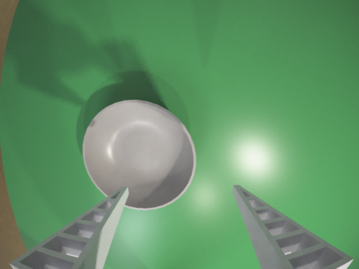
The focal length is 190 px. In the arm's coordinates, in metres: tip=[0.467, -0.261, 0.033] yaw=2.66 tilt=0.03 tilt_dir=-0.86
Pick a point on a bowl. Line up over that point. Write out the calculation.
Bowl: pixel (139, 153)
Going straight down, the gripper lands at: (182, 150)
Offset right in the picture: about -0.061 m
Offset up in the picture: about -0.009 m
Picture right, in the arm's axes = (cos(yaw), sin(yaw)) = (cos(2.66), sin(2.66)) = (-0.886, 0.463)
Picture up, in the arm's axes = (-sin(yaw), cos(yaw)) = (-0.463, -0.886)
Move = offset right * picture right + offset up * picture up = -0.061 * (-0.886, 0.463) + (-0.009) * (-0.463, -0.886) = (0.058, -0.020) m
Goal = tip + move = (0.467, -0.261) + (0.058, -0.020) = (0.525, -0.281) m
Distance to move = sqrt(0.058^2 + (-0.020)^2) = 0.061 m
Lined up already (within 0.02 m)? 0.061 >= 0.02, so no
